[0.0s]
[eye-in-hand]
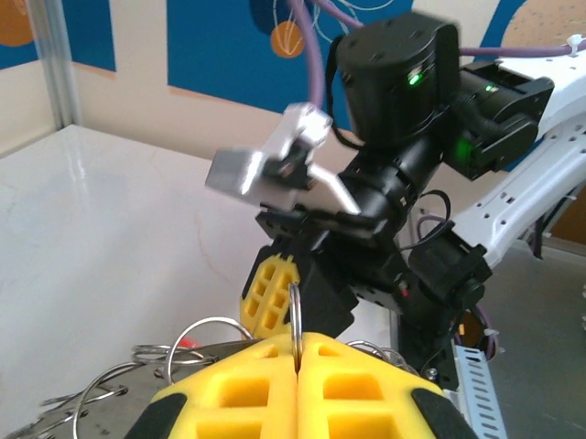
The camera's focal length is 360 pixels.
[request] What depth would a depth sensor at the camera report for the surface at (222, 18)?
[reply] 63.4 centimetres
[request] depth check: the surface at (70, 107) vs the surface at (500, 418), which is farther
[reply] The surface at (70, 107)
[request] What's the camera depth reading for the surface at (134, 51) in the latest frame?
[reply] 70.0 centimetres
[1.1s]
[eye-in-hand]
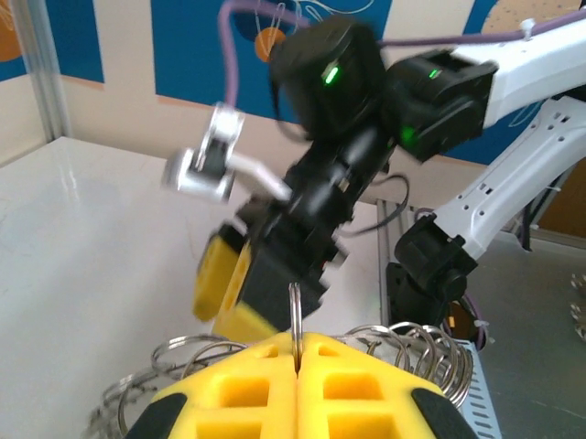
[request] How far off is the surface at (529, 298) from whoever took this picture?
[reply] 58.1 centimetres
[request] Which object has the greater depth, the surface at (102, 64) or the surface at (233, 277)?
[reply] The surface at (102, 64)
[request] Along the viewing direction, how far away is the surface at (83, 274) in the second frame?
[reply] 48.5 centimetres
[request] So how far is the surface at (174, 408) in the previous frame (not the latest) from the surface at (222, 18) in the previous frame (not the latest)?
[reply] 70.0 centimetres
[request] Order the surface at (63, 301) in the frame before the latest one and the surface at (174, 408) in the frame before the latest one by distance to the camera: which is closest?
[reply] The surface at (174, 408) in the frame before the latest one
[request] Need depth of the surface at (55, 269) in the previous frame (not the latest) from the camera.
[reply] 46.6 centimetres
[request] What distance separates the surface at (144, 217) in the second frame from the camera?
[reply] 60.4 centimetres
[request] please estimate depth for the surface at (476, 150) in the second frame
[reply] 67.9 centimetres
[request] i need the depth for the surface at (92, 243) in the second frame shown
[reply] 53.6 centimetres
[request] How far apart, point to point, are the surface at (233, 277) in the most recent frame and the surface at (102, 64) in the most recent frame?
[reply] 69.5 centimetres
